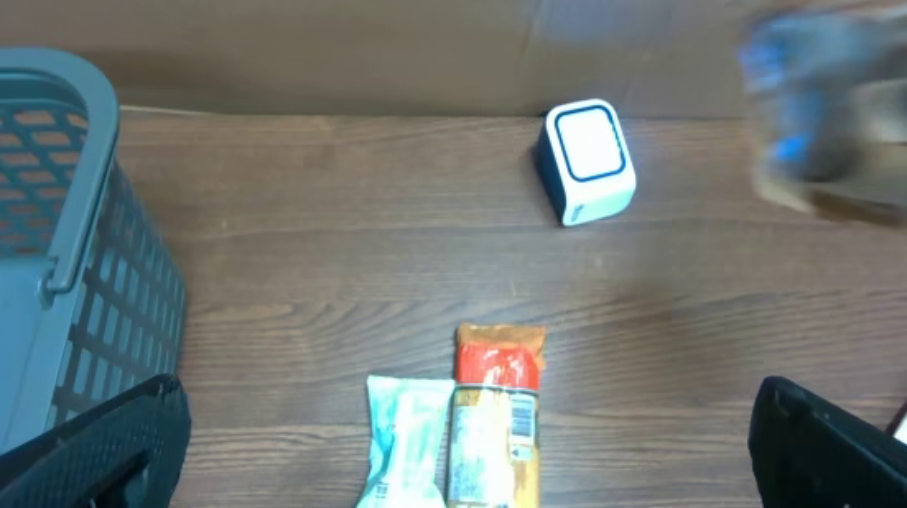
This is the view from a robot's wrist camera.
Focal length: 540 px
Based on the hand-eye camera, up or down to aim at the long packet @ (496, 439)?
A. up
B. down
B
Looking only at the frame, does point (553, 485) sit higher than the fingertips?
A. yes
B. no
B
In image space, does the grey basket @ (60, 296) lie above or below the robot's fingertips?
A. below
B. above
B
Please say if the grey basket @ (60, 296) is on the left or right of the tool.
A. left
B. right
A
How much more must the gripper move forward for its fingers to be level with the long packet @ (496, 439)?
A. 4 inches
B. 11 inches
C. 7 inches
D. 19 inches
B
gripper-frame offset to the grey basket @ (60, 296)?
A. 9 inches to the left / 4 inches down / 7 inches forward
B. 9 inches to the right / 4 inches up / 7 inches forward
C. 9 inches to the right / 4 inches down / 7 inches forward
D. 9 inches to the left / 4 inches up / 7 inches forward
A
